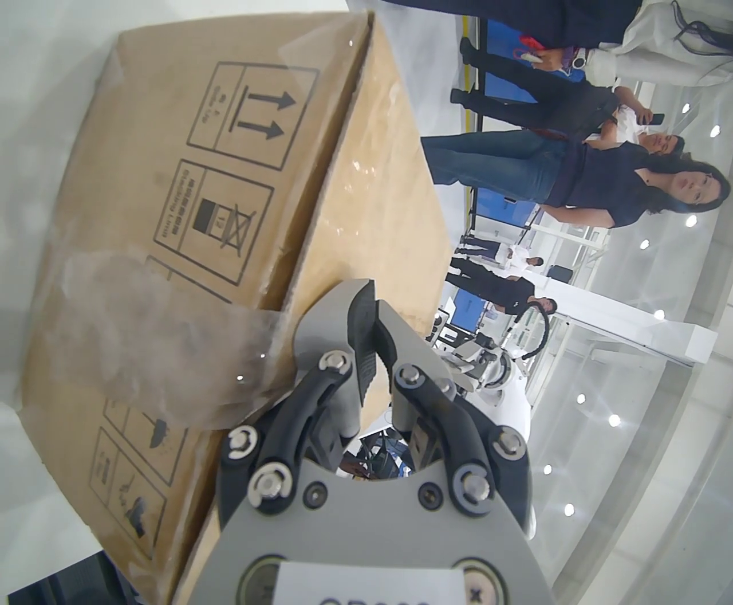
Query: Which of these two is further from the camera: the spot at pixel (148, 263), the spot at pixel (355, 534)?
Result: the spot at pixel (148, 263)
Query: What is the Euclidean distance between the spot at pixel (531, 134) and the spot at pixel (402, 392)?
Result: 170.6 centimetres
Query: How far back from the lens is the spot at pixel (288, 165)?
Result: 8.2 centimetres
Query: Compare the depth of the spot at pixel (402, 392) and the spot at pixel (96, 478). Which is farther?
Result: the spot at pixel (96, 478)
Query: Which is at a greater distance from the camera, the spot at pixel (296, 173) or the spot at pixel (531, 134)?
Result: the spot at pixel (531, 134)
